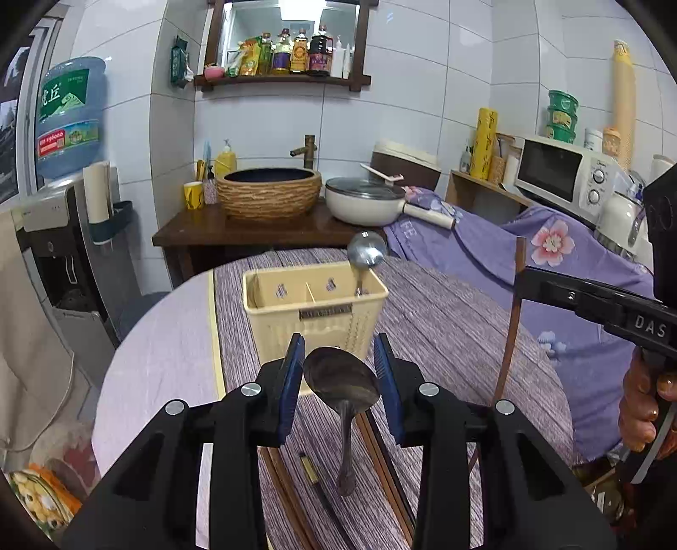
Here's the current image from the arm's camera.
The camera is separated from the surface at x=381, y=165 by 98.0 centimetres.
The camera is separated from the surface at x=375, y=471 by 22.6 centimetres.
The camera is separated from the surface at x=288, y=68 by 81.0 centimetres.
